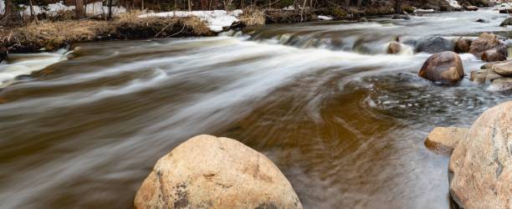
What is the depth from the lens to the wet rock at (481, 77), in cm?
583.6
